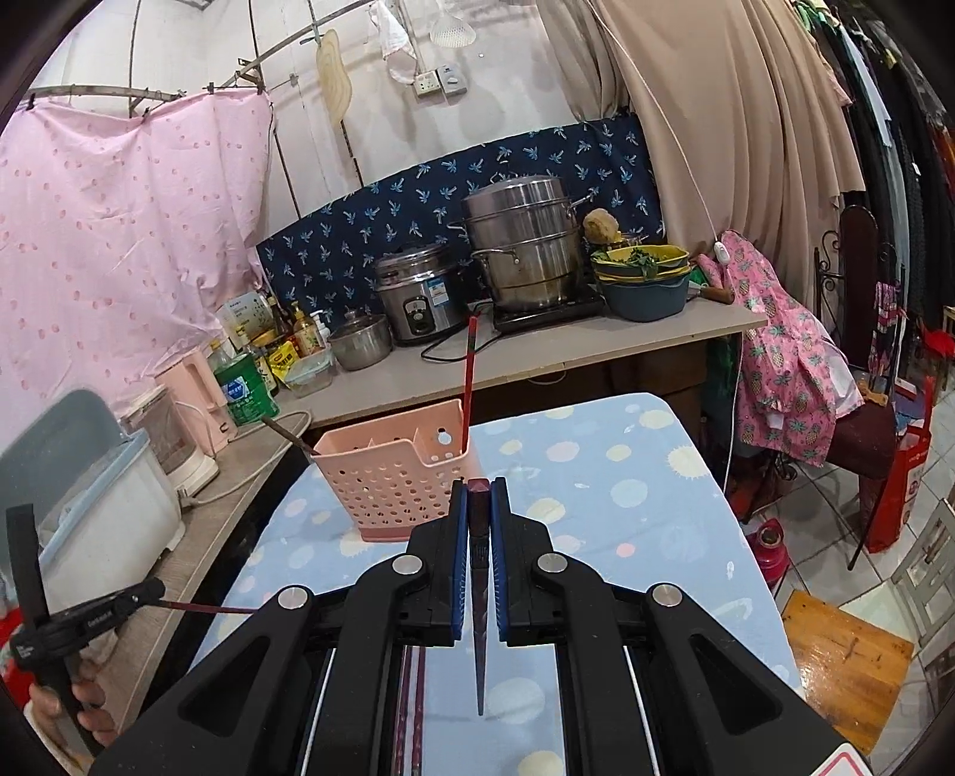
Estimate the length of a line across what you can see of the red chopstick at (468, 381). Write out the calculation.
True size ~ 15.5 cm
Endpoints: (463, 454), (473, 314)
Size in the image = sqrt((473 - 463)**2 + (454 - 314)**2) = 140 px
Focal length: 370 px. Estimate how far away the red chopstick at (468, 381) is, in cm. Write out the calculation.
Distance from the camera = focal length * true size / size in the image = 370 * 15.5 / 140 = 41.0 cm
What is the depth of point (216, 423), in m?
0.725
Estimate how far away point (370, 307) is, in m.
1.303
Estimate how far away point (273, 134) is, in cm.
100.7
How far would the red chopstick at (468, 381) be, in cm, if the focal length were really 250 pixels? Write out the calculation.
Distance from the camera = focal length * true size / size in the image = 250 * 15.5 / 140 = 27.7 cm
